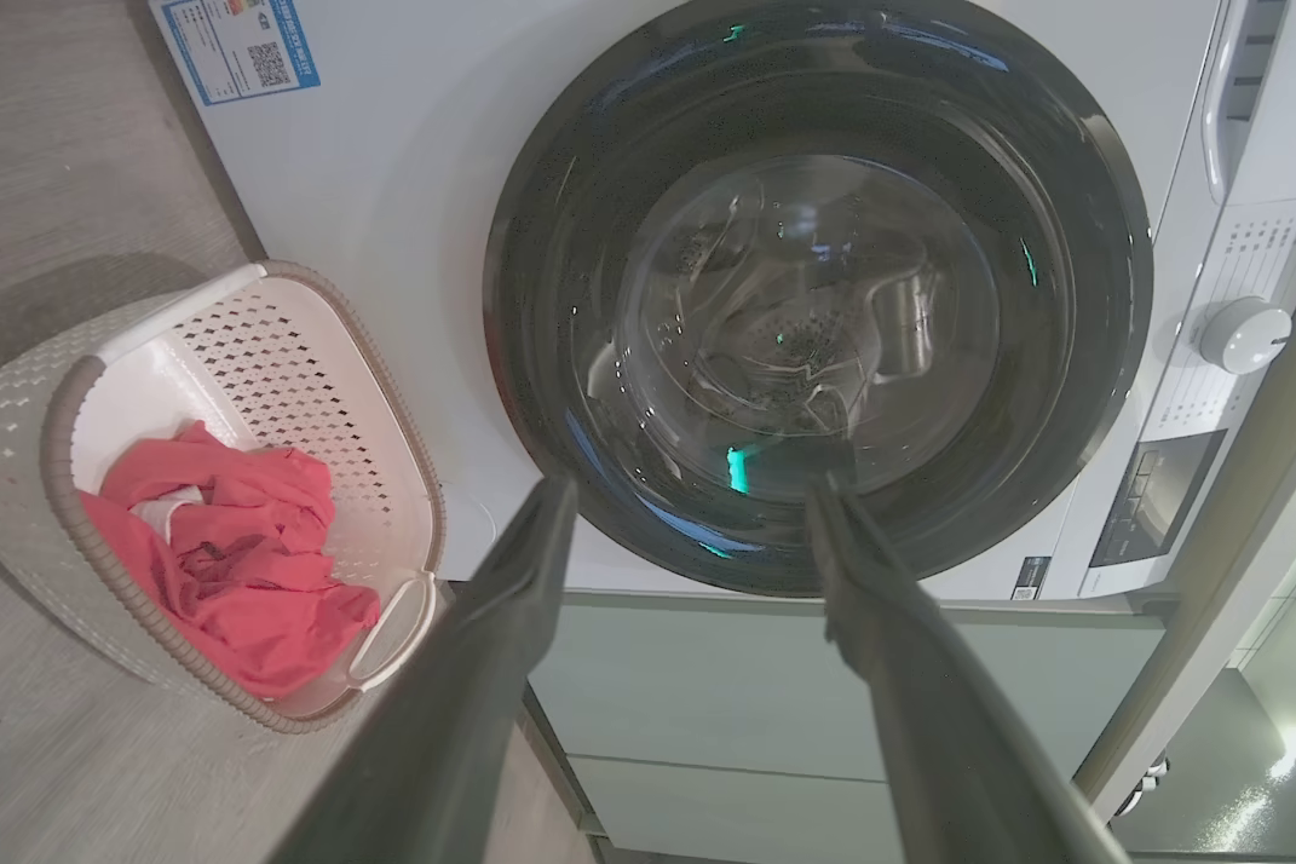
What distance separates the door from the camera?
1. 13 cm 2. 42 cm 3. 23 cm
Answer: 2. 42 cm
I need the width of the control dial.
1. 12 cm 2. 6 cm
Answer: 2. 6 cm
